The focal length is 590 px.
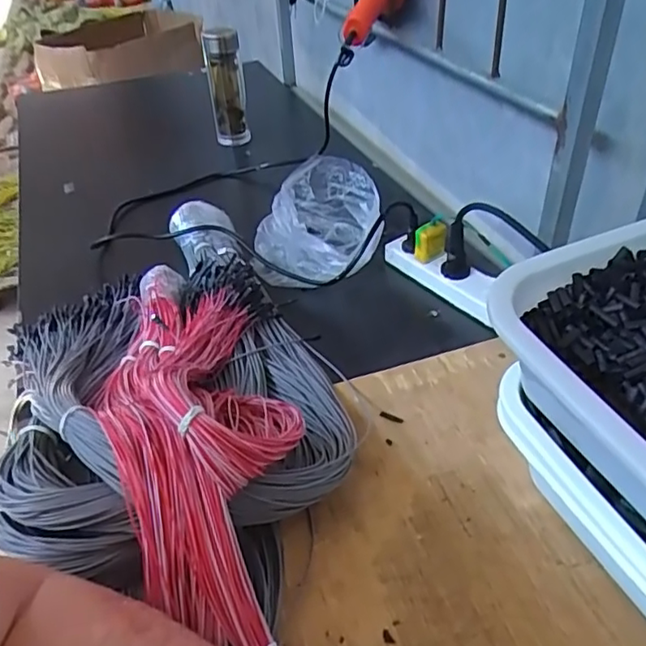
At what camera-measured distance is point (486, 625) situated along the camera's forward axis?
37.6 cm

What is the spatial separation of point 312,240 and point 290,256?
0.177 ft

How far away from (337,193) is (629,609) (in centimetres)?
62.1

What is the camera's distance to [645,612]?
1.239 feet

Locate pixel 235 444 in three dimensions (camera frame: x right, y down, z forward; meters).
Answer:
(-0.053, 0.073, 0.357)

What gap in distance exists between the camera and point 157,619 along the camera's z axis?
0.33 meters

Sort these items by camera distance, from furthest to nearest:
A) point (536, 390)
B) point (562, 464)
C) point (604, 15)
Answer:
point (604, 15) → point (536, 390) → point (562, 464)

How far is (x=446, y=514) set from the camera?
0.44 meters

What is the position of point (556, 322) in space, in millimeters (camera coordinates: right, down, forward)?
(151, 0, 381)

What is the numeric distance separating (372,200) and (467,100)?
274mm

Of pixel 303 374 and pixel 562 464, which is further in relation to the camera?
pixel 303 374

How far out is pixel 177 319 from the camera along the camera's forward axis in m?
0.61

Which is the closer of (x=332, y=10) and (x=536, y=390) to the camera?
(x=536, y=390)

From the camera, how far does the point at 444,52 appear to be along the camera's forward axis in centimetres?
80.7

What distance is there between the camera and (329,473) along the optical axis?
1.371 ft

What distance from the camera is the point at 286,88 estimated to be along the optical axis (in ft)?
4.99

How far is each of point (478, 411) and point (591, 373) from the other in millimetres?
164

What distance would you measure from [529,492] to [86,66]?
193.9 cm

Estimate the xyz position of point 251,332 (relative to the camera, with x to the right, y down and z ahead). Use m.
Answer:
(-0.075, 0.010, 0.617)

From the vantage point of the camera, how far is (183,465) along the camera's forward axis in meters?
0.38

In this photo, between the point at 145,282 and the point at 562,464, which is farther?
the point at 145,282

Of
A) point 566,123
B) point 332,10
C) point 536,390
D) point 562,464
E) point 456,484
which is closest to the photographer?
point 562,464

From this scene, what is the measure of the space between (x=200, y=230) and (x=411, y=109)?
56.7 centimetres
